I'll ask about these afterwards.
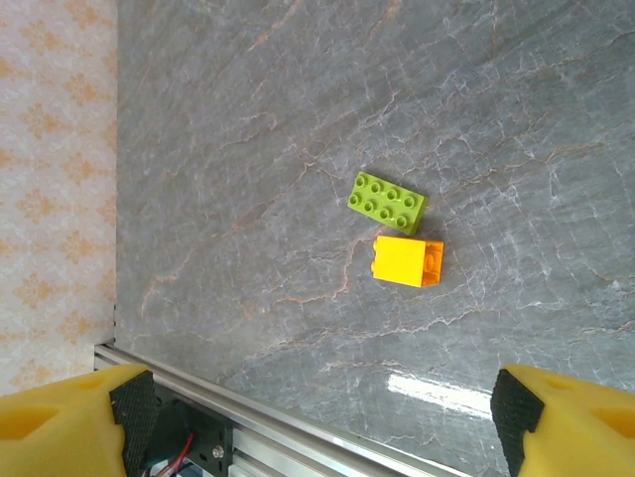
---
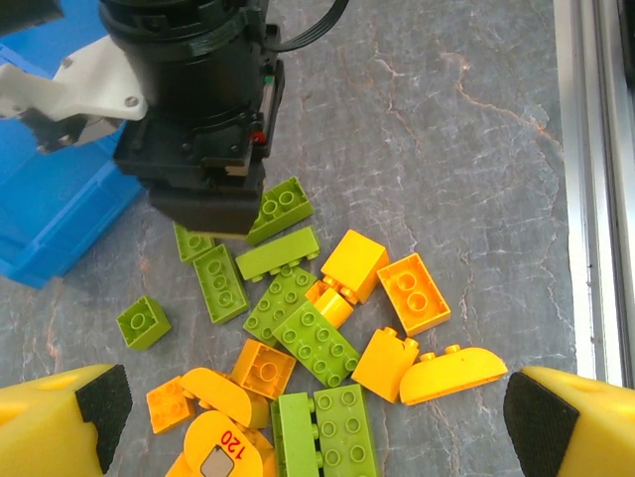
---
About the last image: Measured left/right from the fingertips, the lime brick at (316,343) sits 0.1 cm left.
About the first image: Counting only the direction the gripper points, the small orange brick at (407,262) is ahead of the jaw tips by 16.5 cm.
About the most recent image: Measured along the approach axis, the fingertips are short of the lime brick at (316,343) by 13.9 cm.
